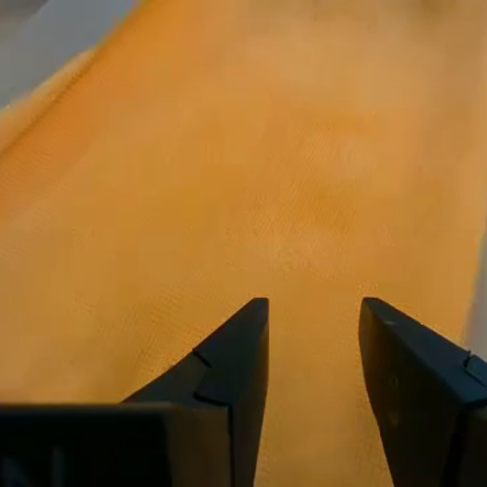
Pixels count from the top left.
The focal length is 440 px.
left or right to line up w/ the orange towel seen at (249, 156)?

Left.

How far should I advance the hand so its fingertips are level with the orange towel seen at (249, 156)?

3.5 in.

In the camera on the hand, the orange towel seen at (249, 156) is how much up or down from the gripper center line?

Up: 1.1 in.

